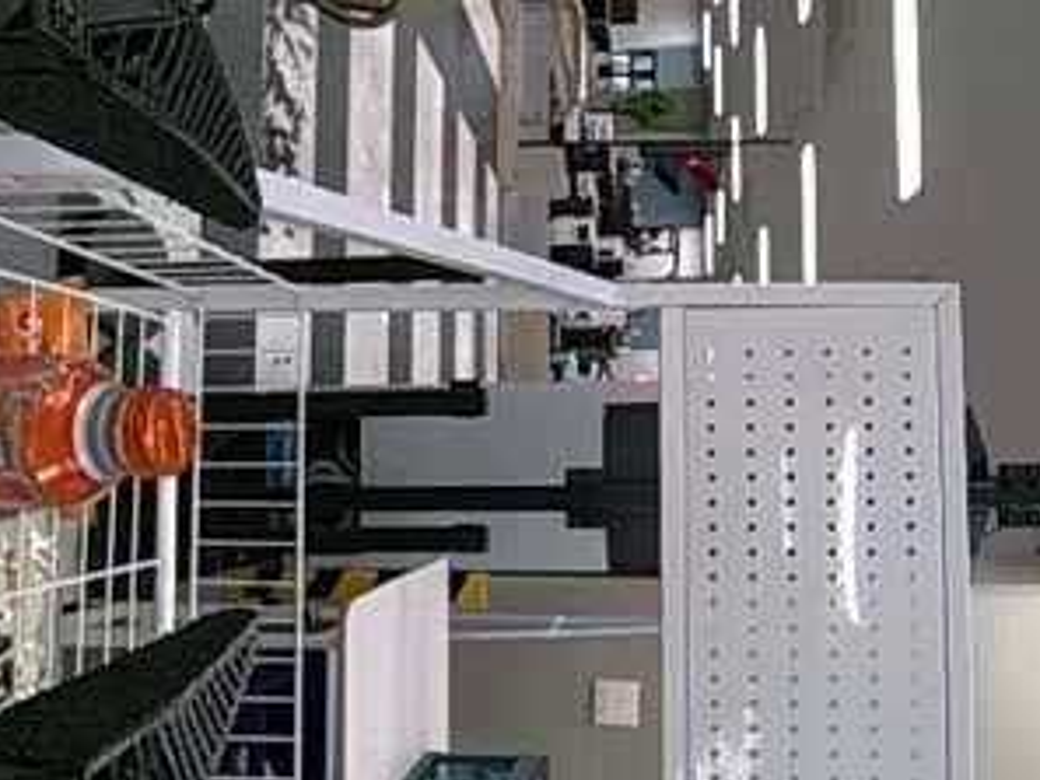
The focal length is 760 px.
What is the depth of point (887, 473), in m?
0.478
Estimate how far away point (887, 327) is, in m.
0.484
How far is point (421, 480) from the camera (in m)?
2.213
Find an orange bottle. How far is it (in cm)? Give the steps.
Location: (43, 431)
Edge pixels: (61, 358), (61, 505)
Apparent size = 505 - 358 = 147 px
Physical size ≈ 6.0 cm
Distance from the camera = focal length × physical size / apparent size = 760 × 6.0 / 147 = 31.0 cm
